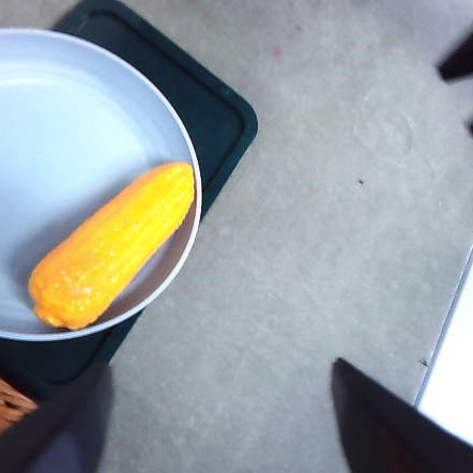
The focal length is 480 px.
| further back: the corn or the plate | The plate |
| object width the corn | 1.7 inches |
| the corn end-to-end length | 5.4 inches |
